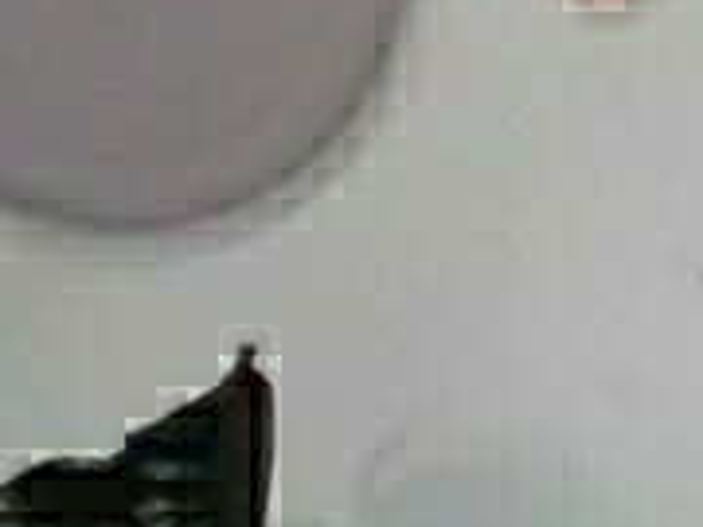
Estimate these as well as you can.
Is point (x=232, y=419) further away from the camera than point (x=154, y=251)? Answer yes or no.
no
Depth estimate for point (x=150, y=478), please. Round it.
12 centimetres
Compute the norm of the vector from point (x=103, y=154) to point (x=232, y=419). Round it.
39 centimetres
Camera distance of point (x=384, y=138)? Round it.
53 centimetres
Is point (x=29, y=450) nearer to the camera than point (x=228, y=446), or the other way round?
point (x=228, y=446)
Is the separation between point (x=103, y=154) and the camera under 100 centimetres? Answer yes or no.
yes
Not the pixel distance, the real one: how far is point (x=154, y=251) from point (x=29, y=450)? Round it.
11 centimetres
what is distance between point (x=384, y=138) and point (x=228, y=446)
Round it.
41 centimetres
